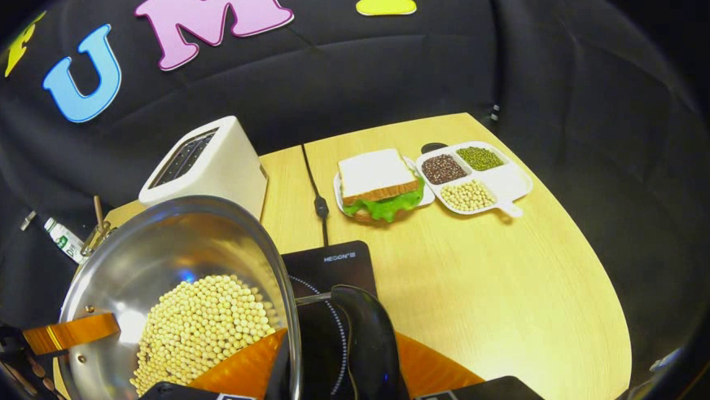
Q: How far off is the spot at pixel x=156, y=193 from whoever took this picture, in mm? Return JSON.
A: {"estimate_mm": 271}
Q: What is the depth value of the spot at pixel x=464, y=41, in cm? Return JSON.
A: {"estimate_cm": 58.9}
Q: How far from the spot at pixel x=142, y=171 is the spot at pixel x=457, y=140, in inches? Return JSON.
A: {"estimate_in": 35.5}
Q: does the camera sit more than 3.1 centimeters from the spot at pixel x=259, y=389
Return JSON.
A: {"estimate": true}
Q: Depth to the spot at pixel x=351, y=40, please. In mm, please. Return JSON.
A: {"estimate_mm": 563}
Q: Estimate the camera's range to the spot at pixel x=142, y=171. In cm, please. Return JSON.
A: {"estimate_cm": 64.1}
